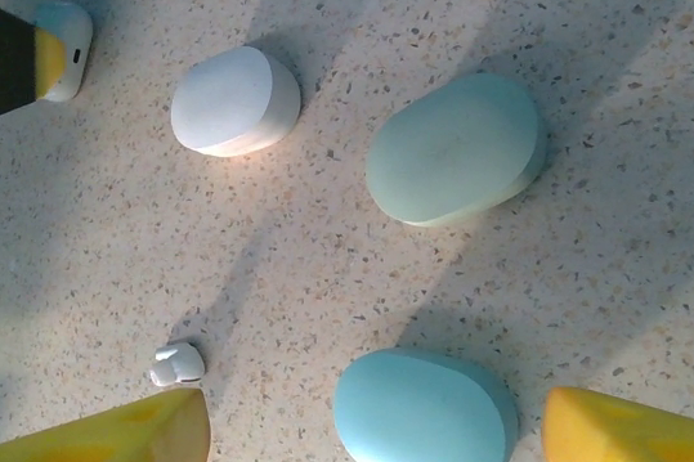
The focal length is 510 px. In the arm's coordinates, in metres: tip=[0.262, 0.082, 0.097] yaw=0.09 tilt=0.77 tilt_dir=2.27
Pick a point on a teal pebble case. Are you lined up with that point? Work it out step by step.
Teal pebble case: pixel (424, 422)
Going straight down, the gripper lands at: (490, 368)
Offset right in the picture: about -0.017 m
Offset up in the picture: about -0.015 m
Picture right, in the arm's axes = (cos(yaw), sin(yaw)) = (cos(0.09), sin(0.09)) = (0.996, 0.090)
Picture up, in the arm's axes = (-sin(yaw), cos(yaw)) = (-0.090, 0.996)
Move = offset right * picture right + offset up * picture up = -0.017 * (0.996, 0.090) + (-0.015) * (-0.090, 0.996) = (-0.016, -0.016) m
Target = tip + move = (0.262, 0.082) + (-0.016, -0.016) = (0.246, 0.066) m
Distance to move = sqrt((-0.016)^2 + (-0.016)^2) = 0.023 m
Lined up (within 0.02 m)? 0.023 >= 0.02, so no
